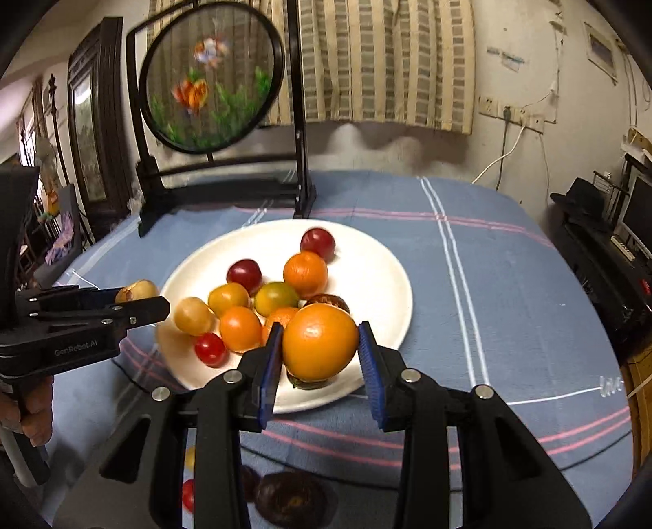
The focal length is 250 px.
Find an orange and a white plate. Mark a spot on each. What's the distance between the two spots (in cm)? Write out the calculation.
Orange: pixel (320, 340), depth: about 10.5 cm
White plate: pixel (383, 269), depth: about 26.1 cm
Offset in the image plane: about 7.1 cm
Depth offset = 26.1 - 10.5 = 15.6 cm
Distance = sqrt(offset in the image plane^2 + depth offset^2) = sqrt(7.1^2 + 15.6^2) = 17.1 cm
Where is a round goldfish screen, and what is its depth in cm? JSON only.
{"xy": [212, 77], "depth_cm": 29.4}
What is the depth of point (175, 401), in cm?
6.3
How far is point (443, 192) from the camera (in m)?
0.43
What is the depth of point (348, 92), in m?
0.78
